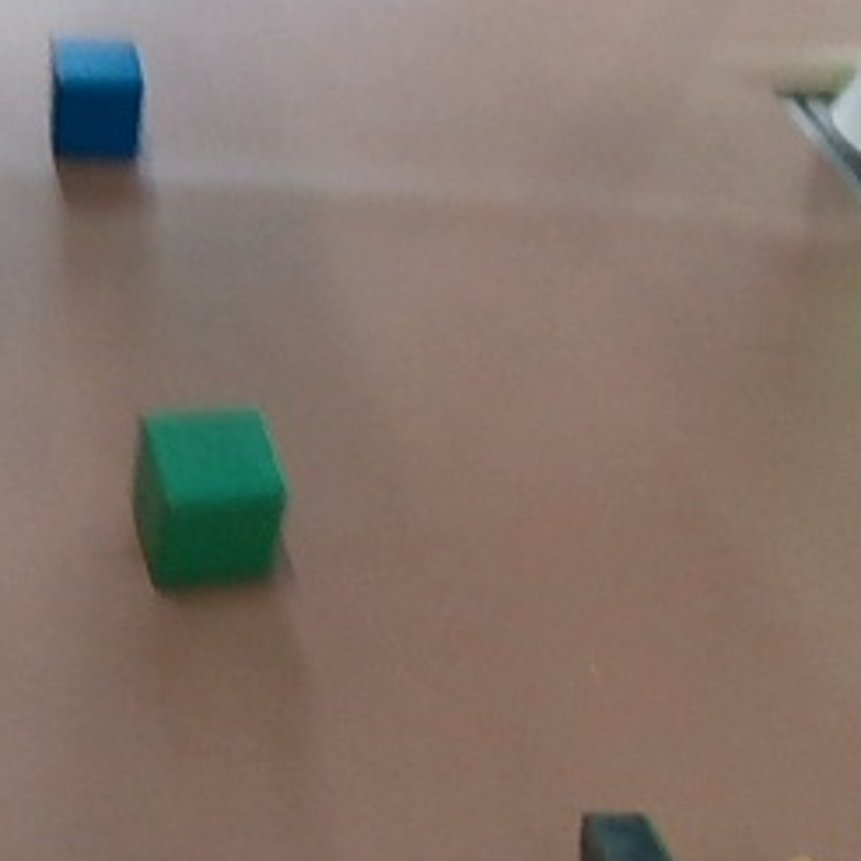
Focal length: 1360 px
**Question:** Where in the image do you see a blue cube, and how far from the camera (in centimeters)?
**Answer:** [96, 99], 76.3 centimetres

